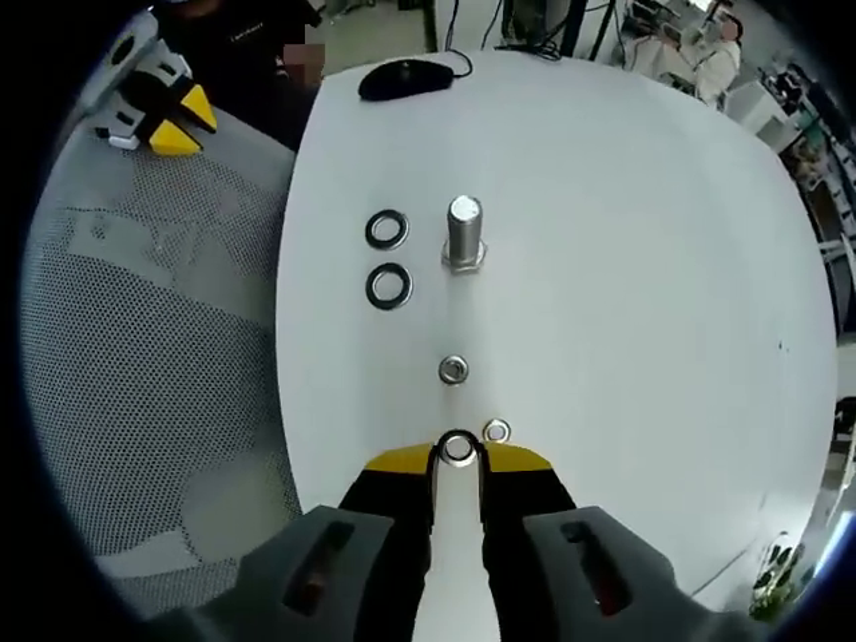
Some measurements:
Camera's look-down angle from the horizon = 78°
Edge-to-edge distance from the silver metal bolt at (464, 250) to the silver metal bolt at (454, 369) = 5.6 cm
